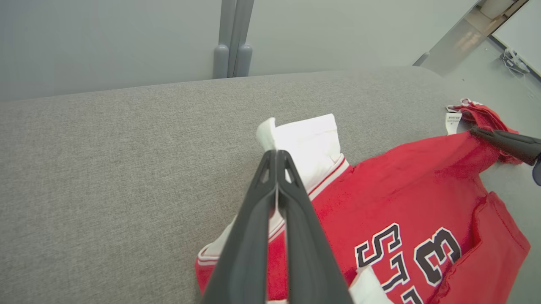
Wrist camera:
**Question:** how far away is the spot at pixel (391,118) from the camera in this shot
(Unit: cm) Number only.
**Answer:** 34.4

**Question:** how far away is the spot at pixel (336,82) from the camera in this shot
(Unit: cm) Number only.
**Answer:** 37.6

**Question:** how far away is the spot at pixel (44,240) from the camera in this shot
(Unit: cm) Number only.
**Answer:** 14.3

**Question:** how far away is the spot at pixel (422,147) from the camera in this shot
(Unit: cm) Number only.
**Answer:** 28.4

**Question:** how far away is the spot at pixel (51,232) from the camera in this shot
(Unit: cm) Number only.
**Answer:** 14.7

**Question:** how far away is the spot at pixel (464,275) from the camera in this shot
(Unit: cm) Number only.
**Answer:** 20.9

